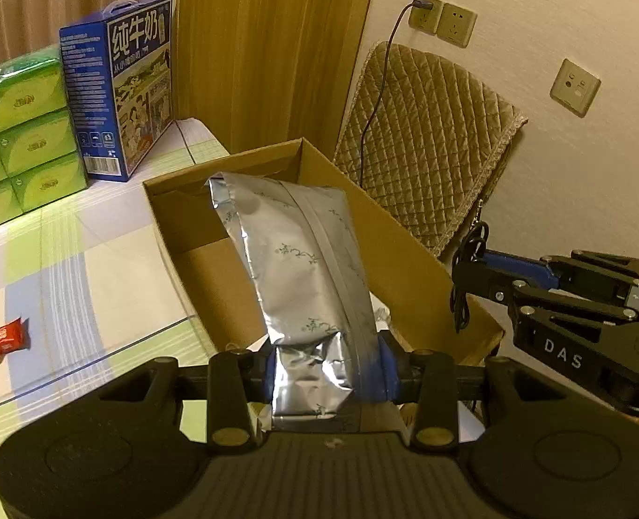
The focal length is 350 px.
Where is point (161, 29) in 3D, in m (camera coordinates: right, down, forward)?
(-0.283, -0.398, 0.468)

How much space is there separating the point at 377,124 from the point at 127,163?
0.582 metres

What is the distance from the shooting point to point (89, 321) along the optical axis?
361 millimetres

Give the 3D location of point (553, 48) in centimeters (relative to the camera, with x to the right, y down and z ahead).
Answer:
(43.9, -41.0, 46.6)

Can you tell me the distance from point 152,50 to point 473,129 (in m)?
0.625

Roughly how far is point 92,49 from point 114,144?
0.162 meters

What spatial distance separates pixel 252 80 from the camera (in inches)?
27.51

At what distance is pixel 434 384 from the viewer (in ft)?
0.264

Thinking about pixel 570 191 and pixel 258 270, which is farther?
pixel 570 191

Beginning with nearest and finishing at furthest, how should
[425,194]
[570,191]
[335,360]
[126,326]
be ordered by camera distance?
[335,360]
[126,326]
[570,191]
[425,194]

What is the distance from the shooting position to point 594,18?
37.0cm

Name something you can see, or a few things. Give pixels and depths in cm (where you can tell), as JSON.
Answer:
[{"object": "silver foil pouch", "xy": [293, 272], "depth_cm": 11.9}, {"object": "checked tablecloth", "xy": [59, 282], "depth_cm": 38.2}, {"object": "cable", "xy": [462, 300]}, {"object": "open cardboard box", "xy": [415, 254], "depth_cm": 34.1}, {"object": "red candy packet", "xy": [8, 338]}, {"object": "blue milk carton", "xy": [120, 80], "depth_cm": 40.5}]

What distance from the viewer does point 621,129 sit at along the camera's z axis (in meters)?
0.431

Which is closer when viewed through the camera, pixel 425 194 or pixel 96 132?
pixel 96 132

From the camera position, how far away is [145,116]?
0.527 m

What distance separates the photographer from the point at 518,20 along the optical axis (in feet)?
1.602

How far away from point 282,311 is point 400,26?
0.851 meters

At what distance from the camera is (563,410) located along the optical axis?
0.059m
